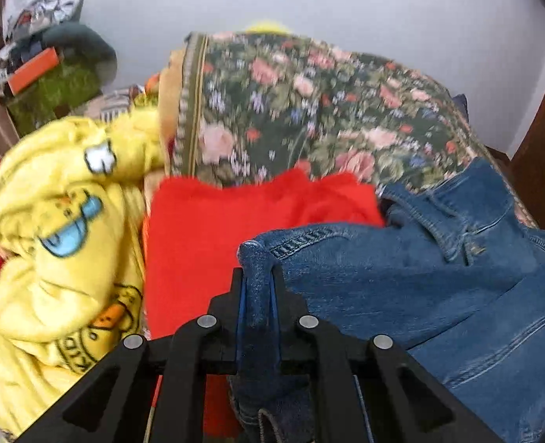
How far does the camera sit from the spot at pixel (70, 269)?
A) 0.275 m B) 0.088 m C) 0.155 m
C) 0.155 m
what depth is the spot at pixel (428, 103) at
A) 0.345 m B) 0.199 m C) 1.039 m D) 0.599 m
A) 0.345 m
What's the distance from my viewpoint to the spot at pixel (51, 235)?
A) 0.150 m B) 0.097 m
A) 0.150 m
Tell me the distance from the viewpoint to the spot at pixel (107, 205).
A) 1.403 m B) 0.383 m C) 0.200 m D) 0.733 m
C) 0.200 m
